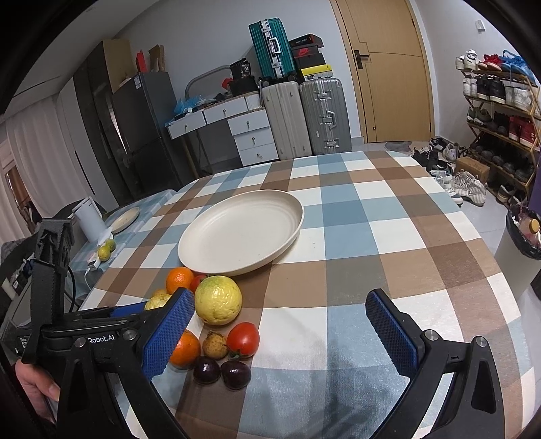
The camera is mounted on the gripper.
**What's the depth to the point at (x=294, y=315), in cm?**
About 19.3 cm

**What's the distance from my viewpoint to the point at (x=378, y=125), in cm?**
About 184.8 cm

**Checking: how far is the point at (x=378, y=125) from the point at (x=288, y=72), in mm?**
About 1141 mm

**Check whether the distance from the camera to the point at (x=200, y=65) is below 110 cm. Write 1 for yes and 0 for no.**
0

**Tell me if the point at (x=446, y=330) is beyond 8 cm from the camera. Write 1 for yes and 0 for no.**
1

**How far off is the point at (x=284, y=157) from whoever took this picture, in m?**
About 1.742 m

